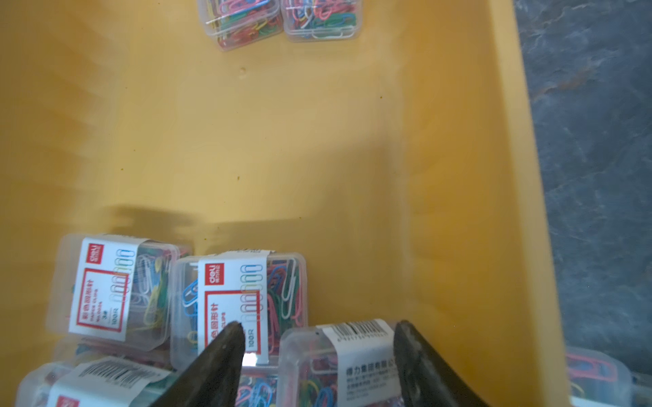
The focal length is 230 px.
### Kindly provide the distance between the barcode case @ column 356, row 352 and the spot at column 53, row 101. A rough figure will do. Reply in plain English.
Between the barcode case @ column 356, row 352 and the spot at column 53, row 101, the distance is 22 cm.

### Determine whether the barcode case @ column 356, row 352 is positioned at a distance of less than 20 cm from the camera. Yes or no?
yes

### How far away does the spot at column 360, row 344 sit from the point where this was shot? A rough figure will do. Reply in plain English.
The spot at column 360, row 344 appears at a camera distance of 9 cm.

